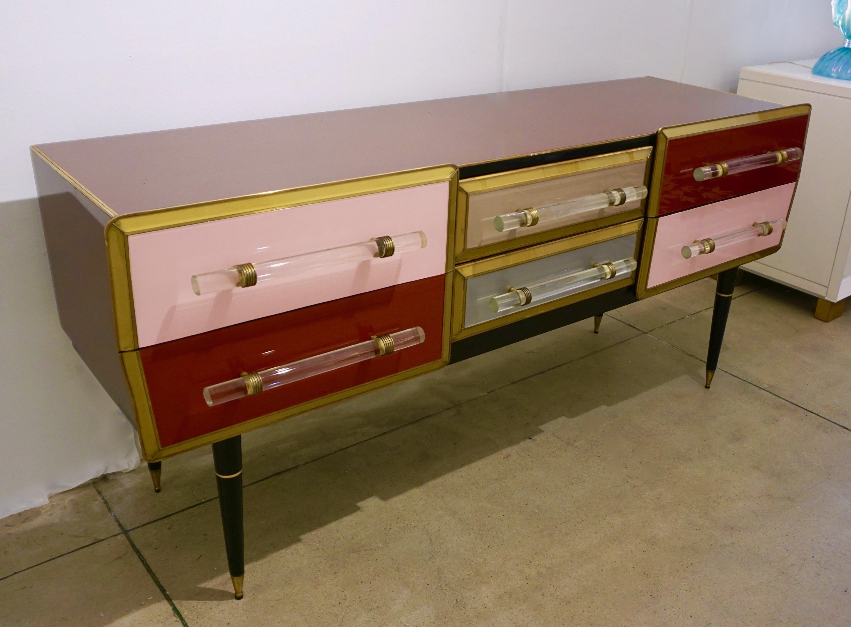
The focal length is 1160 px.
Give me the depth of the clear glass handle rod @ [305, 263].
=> approx. 1.85 m
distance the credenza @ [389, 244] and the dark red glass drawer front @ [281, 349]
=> approx. 0.25 m
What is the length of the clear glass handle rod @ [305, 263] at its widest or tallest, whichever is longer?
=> approx. 0.38 m
